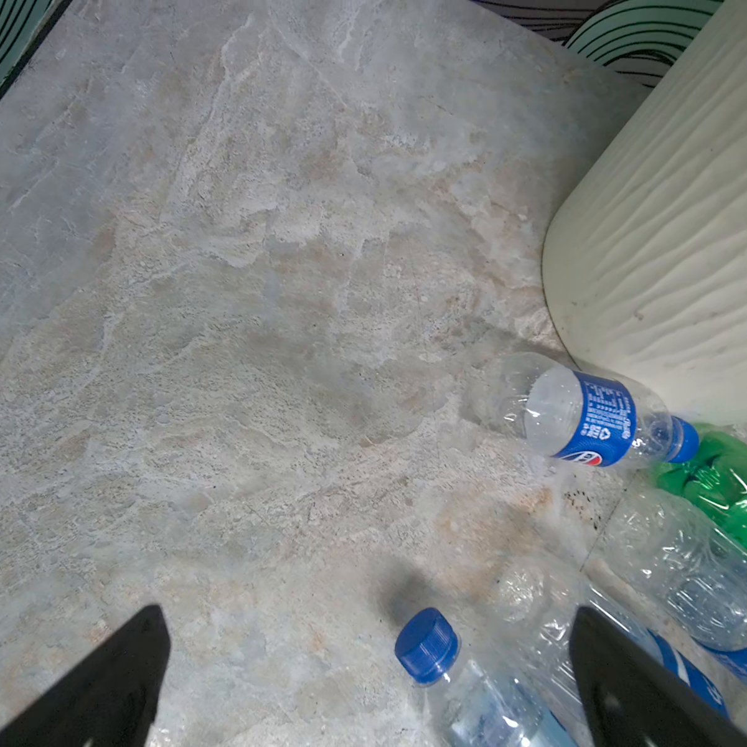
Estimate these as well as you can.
From the camera's view, does putting your hand on the right side of the green bottle @ x=728, y=480 and pushing move the green bottle @ x=728, y=480 toward the blue-labelled bottle @ x=591, y=418?
Yes.

Which way, left or right, would the green bottle @ x=728, y=480 travel in the picture if someone kicked it straight away from the blue-labelled bottle @ x=591, y=418?
Right.

